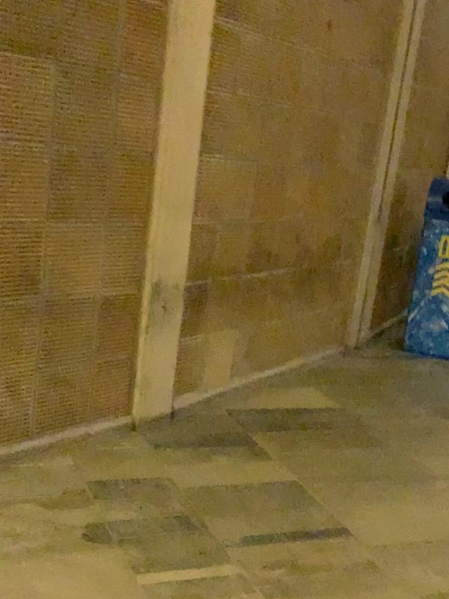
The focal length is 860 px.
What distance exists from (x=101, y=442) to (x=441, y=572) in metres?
1.34

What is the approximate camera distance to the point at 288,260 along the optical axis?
13.8ft

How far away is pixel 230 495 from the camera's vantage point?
9.43ft

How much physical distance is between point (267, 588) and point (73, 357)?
118 centimetres

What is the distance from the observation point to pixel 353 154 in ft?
15.0

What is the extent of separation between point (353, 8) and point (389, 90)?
2.26 feet

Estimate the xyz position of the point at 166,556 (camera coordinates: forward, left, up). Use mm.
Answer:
(2419, 165, -729)

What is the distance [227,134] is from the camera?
3.52m

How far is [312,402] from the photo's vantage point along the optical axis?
155 inches

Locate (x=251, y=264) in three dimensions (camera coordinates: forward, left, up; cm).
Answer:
(392, -12, 16)

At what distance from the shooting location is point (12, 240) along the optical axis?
278cm

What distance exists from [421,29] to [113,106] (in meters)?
2.71

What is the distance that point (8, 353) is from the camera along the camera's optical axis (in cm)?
286

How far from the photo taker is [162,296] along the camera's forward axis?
132 inches

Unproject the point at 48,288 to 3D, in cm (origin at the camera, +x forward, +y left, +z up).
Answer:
(293, 59, 4)

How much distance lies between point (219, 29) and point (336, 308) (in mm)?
1934

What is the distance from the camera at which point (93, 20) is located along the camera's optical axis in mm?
2829
